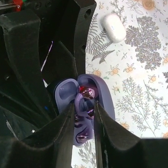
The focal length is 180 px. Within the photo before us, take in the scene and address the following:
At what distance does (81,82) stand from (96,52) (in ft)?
0.93

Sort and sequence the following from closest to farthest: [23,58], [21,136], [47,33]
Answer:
[23,58], [47,33], [21,136]

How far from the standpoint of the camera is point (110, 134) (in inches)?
3.22

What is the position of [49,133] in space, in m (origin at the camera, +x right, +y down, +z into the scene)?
(-0.016, 0.023, 0.084)

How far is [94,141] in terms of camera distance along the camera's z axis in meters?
0.42

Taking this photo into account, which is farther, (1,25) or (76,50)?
(76,50)

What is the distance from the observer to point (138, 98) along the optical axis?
431mm

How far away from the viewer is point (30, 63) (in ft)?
0.40

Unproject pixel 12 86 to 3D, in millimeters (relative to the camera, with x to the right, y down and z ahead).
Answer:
(-58, 2, 149)

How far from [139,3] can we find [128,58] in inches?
5.47

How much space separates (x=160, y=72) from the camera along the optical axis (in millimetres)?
435

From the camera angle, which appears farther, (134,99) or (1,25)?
(134,99)

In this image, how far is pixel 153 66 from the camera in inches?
17.10

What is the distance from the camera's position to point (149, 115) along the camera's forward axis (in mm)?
431

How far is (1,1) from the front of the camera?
0.11 meters

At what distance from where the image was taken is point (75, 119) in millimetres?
156

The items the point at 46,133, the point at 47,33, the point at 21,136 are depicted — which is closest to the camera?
the point at 46,133

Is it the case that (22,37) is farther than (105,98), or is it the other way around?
(105,98)

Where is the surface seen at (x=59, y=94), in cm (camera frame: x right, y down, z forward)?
(-2.0, 0.8, 14.8)

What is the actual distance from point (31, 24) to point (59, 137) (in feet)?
0.21

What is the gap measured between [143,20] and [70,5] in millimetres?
352

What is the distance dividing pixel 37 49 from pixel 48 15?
29 mm

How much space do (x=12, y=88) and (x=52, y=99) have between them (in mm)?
35
